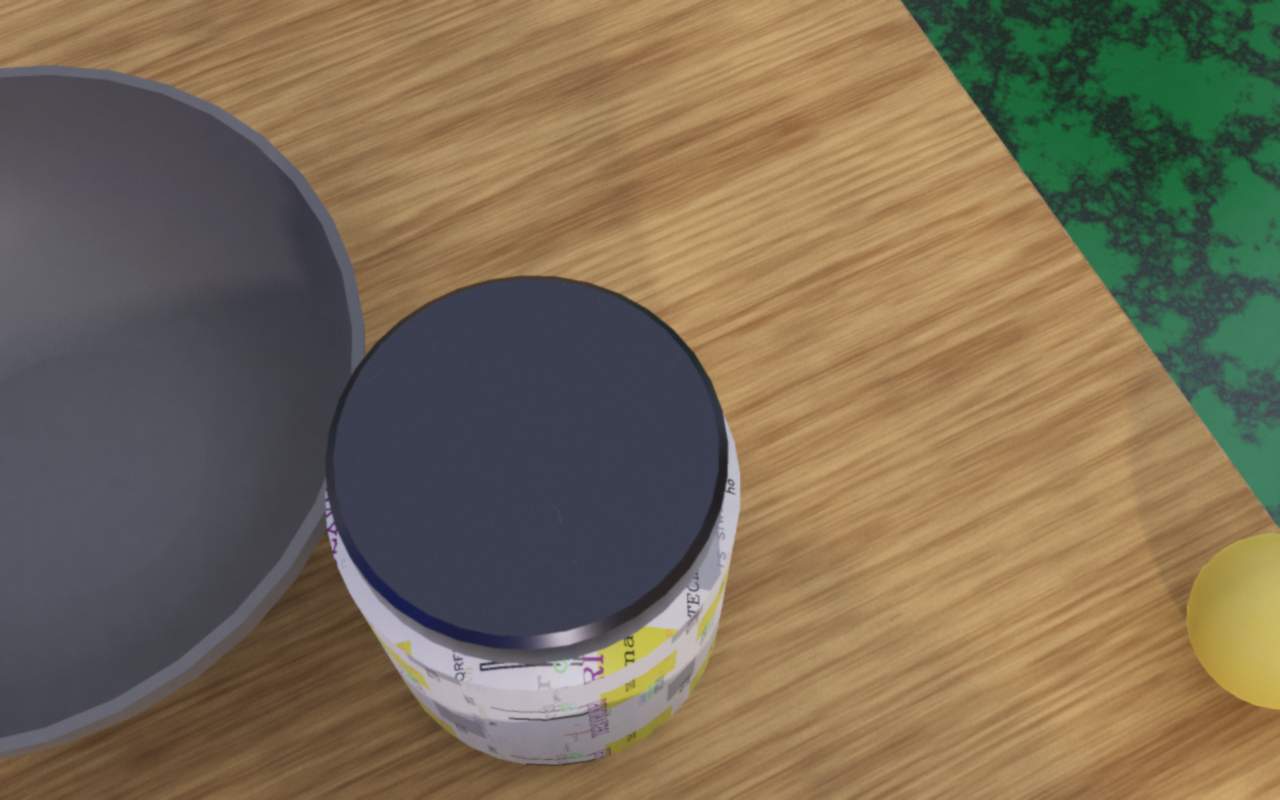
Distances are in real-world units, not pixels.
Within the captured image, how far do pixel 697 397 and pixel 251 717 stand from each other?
0.522ft

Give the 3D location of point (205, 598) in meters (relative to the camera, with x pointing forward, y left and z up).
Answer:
(0.373, 0.110, -0.050)

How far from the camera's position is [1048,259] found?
1.405ft

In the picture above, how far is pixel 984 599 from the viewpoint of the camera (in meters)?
0.387

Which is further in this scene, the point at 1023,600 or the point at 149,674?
the point at 1023,600

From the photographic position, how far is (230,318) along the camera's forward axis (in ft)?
1.330

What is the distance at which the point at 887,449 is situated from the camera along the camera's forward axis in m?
0.404

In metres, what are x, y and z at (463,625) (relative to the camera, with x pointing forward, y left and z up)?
(0.273, 0.033, -0.042)

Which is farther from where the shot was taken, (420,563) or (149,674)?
(149,674)

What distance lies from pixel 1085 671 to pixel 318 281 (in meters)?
0.221

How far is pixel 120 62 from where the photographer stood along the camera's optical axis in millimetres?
456

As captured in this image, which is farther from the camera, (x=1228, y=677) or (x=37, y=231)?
(x=37, y=231)

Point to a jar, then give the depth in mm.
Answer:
[536, 514], 282 mm

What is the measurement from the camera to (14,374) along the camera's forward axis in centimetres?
40.8

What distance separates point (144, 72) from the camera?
0.455 m

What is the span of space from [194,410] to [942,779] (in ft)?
0.724

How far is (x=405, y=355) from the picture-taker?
0.296m

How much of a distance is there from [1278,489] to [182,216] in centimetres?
90.8
